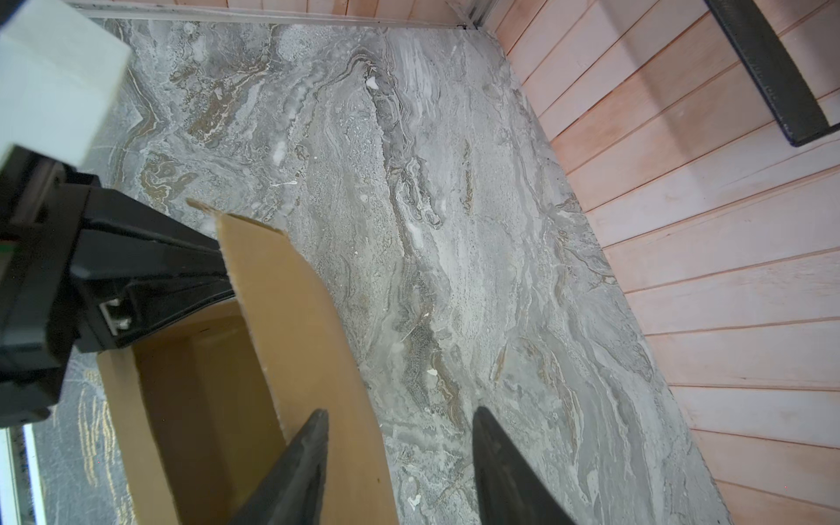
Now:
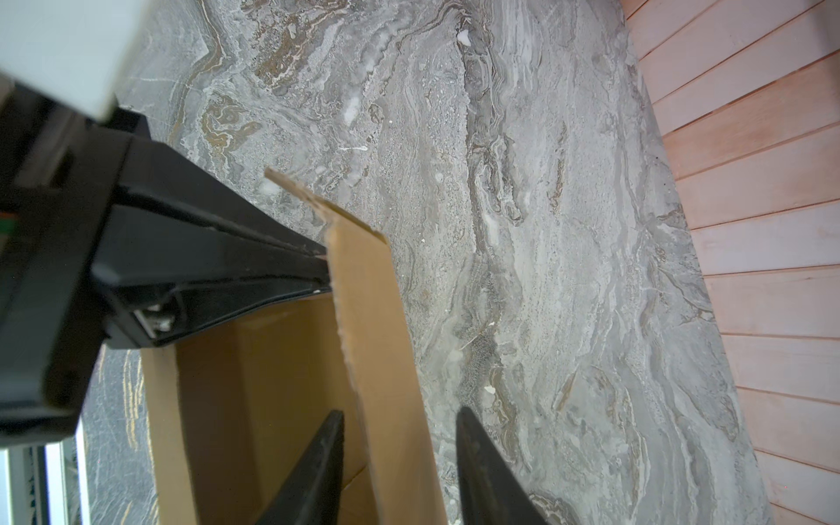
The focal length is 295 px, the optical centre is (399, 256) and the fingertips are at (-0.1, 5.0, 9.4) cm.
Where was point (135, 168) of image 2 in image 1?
[95, 206]
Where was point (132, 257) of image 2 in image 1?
[98, 260]
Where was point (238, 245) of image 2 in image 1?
[175, 251]
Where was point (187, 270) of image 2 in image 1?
[138, 268]
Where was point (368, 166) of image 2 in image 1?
[299, 196]
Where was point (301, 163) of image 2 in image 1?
[237, 202]
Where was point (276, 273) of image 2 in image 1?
[209, 271]
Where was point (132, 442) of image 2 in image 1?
[92, 479]
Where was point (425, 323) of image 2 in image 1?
[366, 323]
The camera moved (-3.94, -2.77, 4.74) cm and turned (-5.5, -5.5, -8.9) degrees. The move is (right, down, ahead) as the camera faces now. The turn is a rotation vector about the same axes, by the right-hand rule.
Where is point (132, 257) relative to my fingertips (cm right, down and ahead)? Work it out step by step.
In image 1: (98, 260)
Lens distortion: small
With the camera's turn undone = (98, 260) rotated by (5.5, 5.5, 8.9) degrees = (153, 191)
Disparity in y = 191 - 257 = -66 px
Pixels from centre = 191 - 256 = -65 px
Depth = (focal length × move down - pixels from centre × move ahead) / disparity = (295 × (-2.77) - (-65) × 4.74) / (-66) = (-817.15 - (-308.1)) / (-66) = -509.05 / (-66) = 7.7 cm
Right of the camera = (x - centre x) × depth / focal length = (132 - 399) × 7.7 / 295 = -7.0 cm
Down from the camera = (y - centre y) × depth / focal length = (257 - 256) × 7.7 / 295 = 0.0 cm
Offset = (right, down, depth) - fingertips = (-7.0, 0.0, 7.7) - (-0.1, 5.0, 9.4) = (-6.9, -5.0, -1.7) cm
Between the fingers? no
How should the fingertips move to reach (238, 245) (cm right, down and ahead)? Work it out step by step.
In image 1: (175, 251)
Lens distortion: small
With the camera's turn undone = (175, 251) rotated by (5.5, 5.5, 8.9) degrees = (220, 193)
Disparity in y = 193 - 245 = -52 px
Pixels from centre = 193 - 256 = -63 px
Depth = (focal length × move down - pixels from centre × move ahead) / disparity = (295 × (-2.77) - (-63) × 4.74) / (-52) = (-817.15 - (-298.62)) / (-52) = -518.53 / (-52) = 10.0 cm
Right of the camera = (x - centre x) × depth / focal length = (238 - 399) × 10.0 / 295 = -5.5 cm
Down from the camera = (y - centre y) × depth / focal length = (245 - 256) × 10.0 / 295 = -0.4 cm
Offset = (right, down, depth) - fingertips = (-5.5, -0.4, 10.0) - (-0.1, 5.0, 9.4) = (-5.4, -5.4, 0.6) cm
Between the fingers? no
